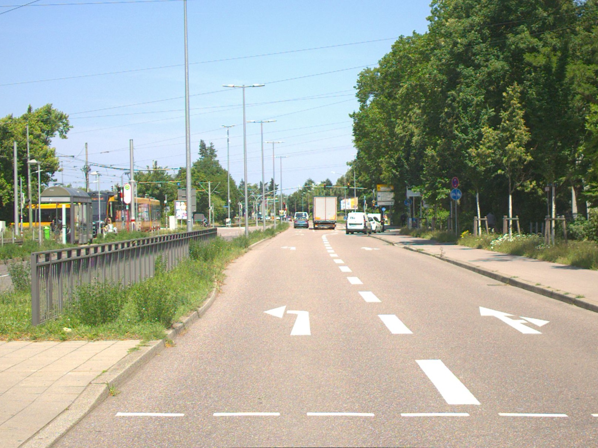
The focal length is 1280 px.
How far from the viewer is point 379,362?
513 inches

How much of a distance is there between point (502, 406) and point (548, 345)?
16.2 feet

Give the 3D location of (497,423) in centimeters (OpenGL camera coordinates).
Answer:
(144, -144, -925)

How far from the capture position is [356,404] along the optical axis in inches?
401

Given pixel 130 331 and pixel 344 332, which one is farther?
pixel 344 332

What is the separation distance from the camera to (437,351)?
1406 centimetres

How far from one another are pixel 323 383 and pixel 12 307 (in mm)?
8281

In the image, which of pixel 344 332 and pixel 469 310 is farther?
pixel 469 310

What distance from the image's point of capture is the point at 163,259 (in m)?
26.4

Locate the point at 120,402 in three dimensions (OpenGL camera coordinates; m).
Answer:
(-1.43, -1.42, -10.29)

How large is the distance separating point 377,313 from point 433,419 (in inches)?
396

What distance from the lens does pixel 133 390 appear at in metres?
10.9

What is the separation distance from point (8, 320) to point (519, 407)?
297 inches

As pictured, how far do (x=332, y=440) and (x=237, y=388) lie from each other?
2.60 meters

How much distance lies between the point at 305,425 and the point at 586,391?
3.03 m

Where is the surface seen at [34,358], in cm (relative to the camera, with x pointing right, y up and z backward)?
(-257, -130, -1250)

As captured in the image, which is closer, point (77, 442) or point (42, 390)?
point (77, 442)

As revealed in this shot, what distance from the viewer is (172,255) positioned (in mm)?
26787

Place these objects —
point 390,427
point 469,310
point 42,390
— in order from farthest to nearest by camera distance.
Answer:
point 469,310 → point 42,390 → point 390,427

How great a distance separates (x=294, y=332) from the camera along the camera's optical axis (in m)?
16.4

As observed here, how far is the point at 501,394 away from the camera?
10.7 m

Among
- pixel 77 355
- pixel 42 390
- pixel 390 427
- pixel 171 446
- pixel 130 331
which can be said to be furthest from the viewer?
pixel 130 331

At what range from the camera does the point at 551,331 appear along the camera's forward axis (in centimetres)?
1655
